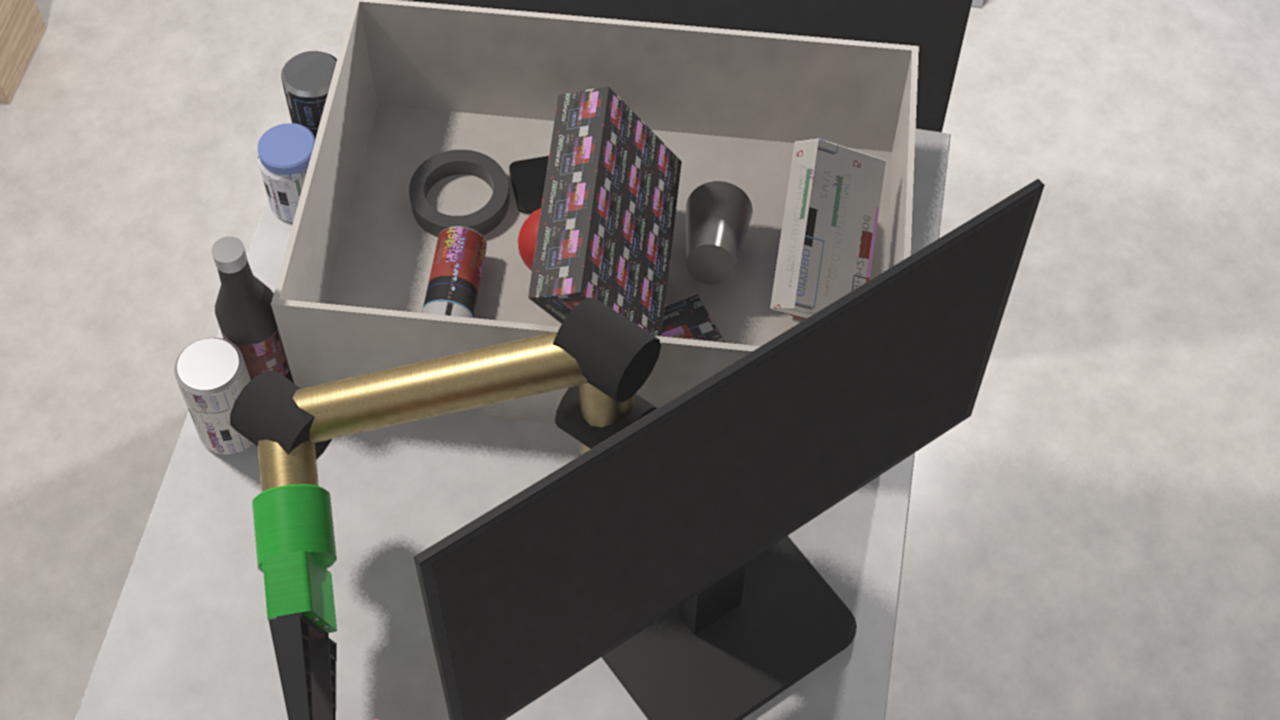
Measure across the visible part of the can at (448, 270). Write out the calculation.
Real span ≈ 5.2 cm
Edge pixels: (431, 267), (480, 277)
Span in pixels = √((480 − 431)² + (277 − 267)²) = 50 px
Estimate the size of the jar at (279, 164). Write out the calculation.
Real span ≈ 9.2 cm
Edge pixels: (269, 204), (291, 123)
Span in pixels = √((291 − 269)² + (204 − 123)²) = 84 px
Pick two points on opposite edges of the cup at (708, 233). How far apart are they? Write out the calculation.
Real span ≈ 6.3 cm
Edge pixels: (686, 233), (746, 233)
Span in pixels = 746 − 686 = 60 px
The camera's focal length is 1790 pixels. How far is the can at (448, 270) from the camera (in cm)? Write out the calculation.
Distance from the camera = focal length × real span ÷ span in pixels = 1790 × 5.2 ÷ 50 = 186.2 cm
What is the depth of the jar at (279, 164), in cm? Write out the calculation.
Distance from the camera = focal length × real span ÷ span in pixels = 1790 × 9.2 ÷ 84 = 196.0 cm
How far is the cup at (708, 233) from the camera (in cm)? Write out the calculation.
Distance from the camera = focal length × real span ÷ span in pixels = 1790 × 6.3 ÷ 60 = 187.9 cm
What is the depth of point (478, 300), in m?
1.899
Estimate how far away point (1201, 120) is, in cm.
318.4
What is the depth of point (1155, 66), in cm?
325.2
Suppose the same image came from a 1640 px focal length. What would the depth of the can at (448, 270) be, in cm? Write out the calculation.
Distance from the camera = focal length × real span ÷ span in pixels = 1640 × 5.2 ÷ 50 = 170.6 cm
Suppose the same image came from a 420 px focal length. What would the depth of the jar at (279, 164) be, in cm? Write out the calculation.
Distance from the camera = focal length × real span ÷ span in pixels = 420 × 9.2 ÷ 84 = 46.0 cm
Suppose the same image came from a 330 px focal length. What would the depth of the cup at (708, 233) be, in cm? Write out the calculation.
Distance from the camera = focal length × real span ÷ span in pixels = 330 × 6.3 ÷ 60 = 34.6 cm
